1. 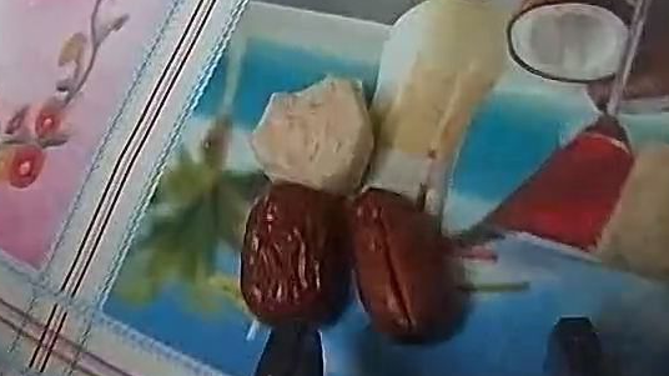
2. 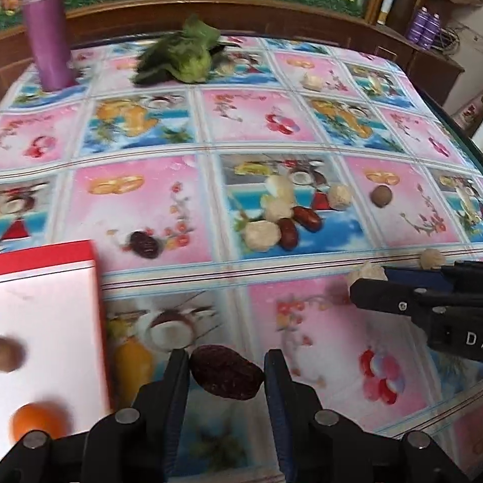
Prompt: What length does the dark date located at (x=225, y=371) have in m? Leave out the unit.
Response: 0.031

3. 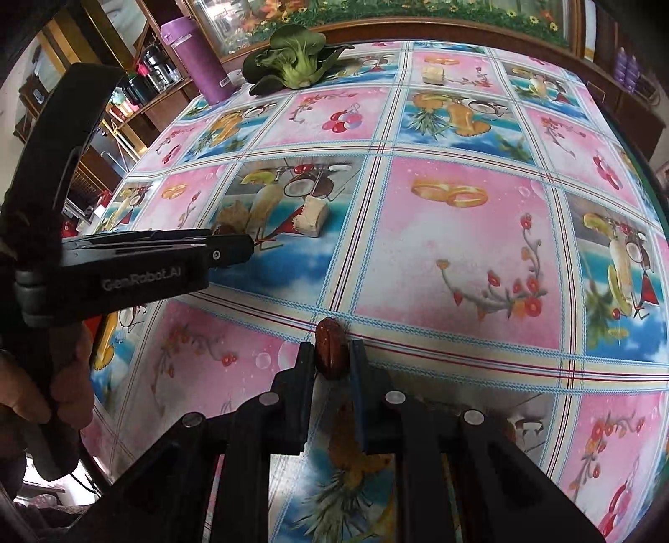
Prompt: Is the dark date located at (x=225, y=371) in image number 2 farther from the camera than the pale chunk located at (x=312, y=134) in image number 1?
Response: No

